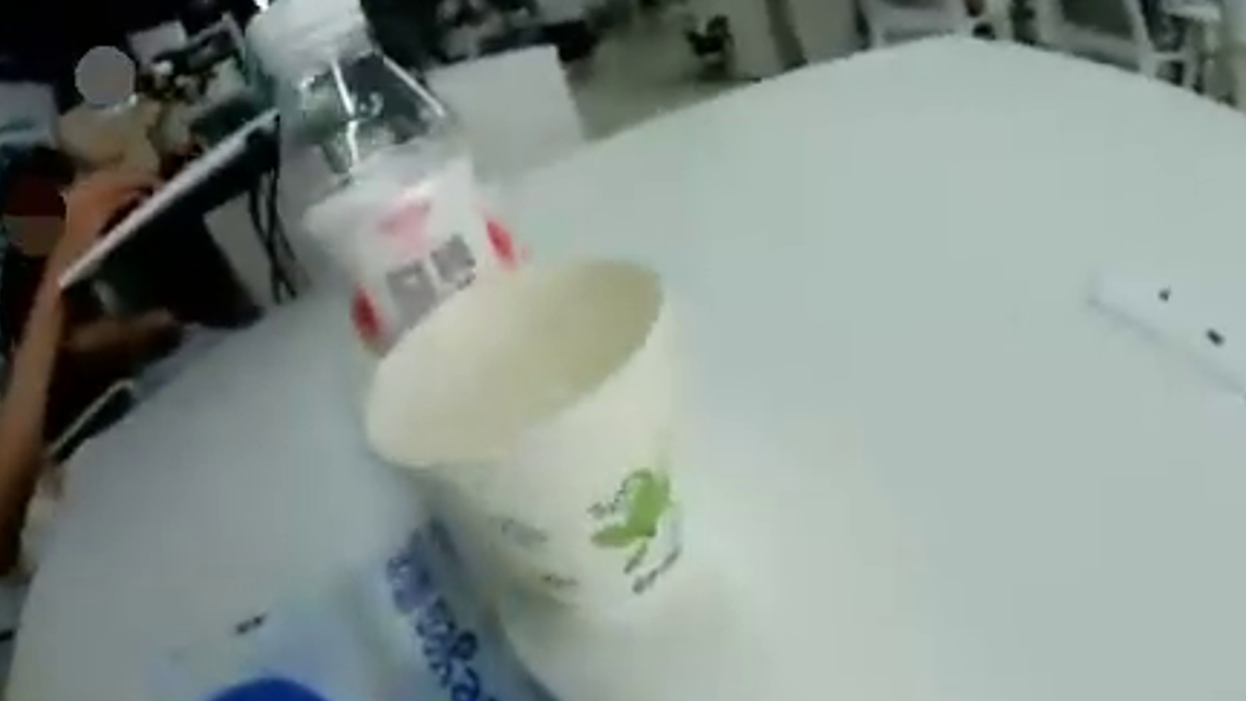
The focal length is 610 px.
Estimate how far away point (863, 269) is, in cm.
25.0
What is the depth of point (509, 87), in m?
1.639
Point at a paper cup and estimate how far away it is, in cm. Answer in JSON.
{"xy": [526, 399], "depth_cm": 12.0}
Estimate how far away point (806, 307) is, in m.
0.242
